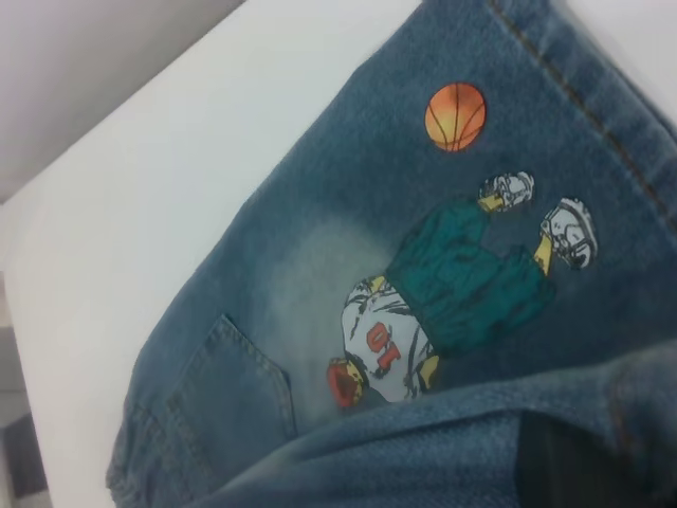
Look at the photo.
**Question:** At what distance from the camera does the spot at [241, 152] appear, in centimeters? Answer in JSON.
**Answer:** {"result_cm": 35.9}

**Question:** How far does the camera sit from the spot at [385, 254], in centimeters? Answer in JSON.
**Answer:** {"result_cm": 29.5}

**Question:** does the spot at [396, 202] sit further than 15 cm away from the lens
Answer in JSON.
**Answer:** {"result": true}

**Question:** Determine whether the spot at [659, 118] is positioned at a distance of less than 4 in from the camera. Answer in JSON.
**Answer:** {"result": false}

